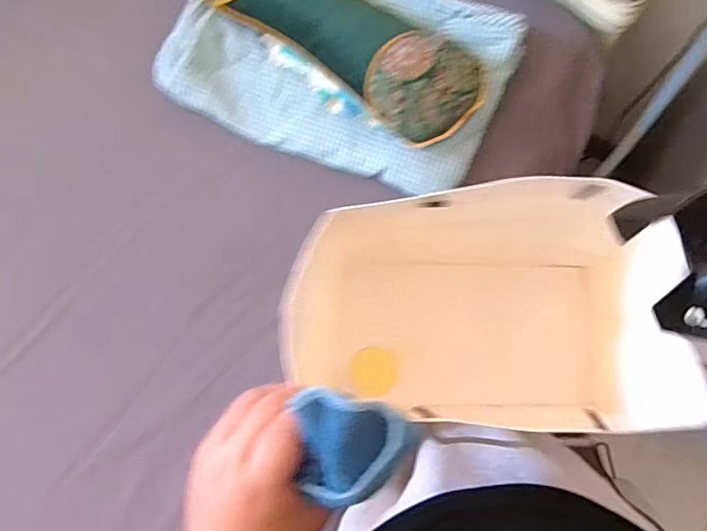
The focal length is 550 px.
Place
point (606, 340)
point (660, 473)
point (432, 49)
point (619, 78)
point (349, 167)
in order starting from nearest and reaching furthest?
point (606, 340) → point (432, 49) → point (349, 167) → point (619, 78) → point (660, 473)

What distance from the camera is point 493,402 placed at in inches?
20.68

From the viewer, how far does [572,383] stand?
1.660 ft

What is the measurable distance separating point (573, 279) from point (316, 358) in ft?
0.857

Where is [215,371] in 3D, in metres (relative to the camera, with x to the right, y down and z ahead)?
(-0.196, 0.154, 0.825)

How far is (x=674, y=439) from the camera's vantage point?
1.187 meters

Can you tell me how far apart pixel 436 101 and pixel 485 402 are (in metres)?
0.366

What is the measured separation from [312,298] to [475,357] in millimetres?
170

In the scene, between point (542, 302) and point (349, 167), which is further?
point (349, 167)

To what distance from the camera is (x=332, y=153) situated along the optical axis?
78.0 cm

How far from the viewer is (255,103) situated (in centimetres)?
82.3

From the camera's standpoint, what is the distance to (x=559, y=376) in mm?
511

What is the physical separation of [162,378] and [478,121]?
1.836 feet

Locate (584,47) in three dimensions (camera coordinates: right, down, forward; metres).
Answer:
(0.343, -0.322, 0.771)

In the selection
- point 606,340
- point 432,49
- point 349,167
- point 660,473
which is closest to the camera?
point 606,340

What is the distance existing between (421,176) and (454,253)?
8.59 inches

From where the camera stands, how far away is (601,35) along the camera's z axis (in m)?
0.781

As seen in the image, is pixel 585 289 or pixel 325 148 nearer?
pixel 585 289

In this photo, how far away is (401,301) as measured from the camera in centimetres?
53.9

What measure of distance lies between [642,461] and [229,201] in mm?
1080

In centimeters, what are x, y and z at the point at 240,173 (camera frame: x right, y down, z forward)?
(-17.5, -14.5, 89.6)

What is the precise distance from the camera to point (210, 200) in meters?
0.880
